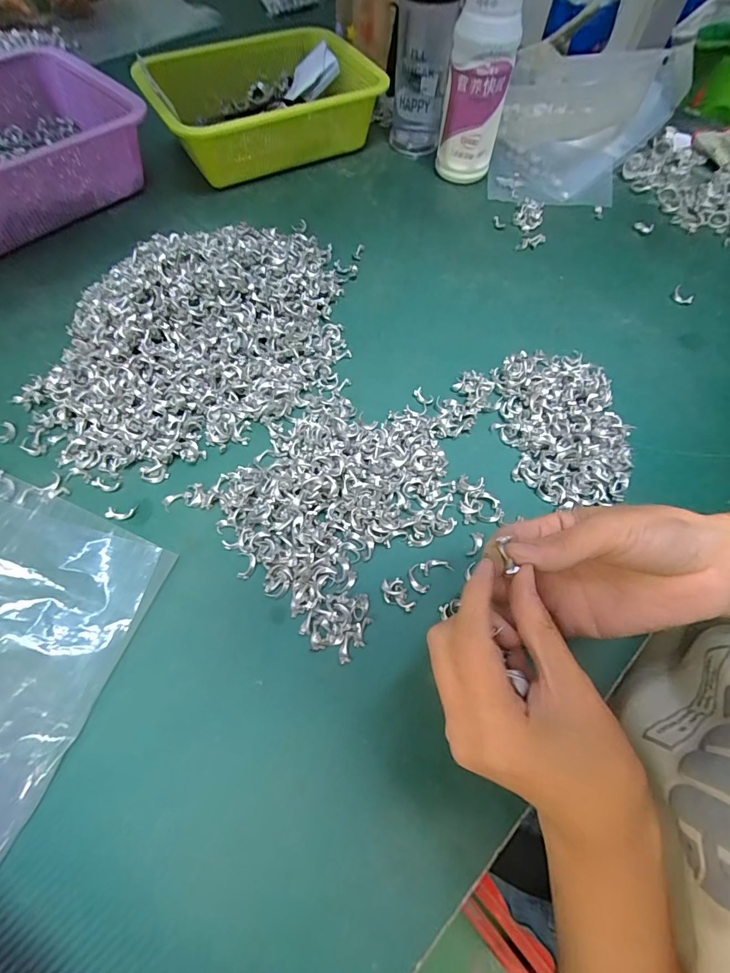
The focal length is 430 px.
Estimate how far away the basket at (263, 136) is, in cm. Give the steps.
Endpoints: (160, 119), (388, 76)
Actual size ~ 28.3 cm
Size in pixels = sqrt((388 - 160)**2 + (119 - 76)**2) = 232 px
Distance = focal length * actual size / size in pixels = 430 * 28.3 / 232 = 52.5 cm
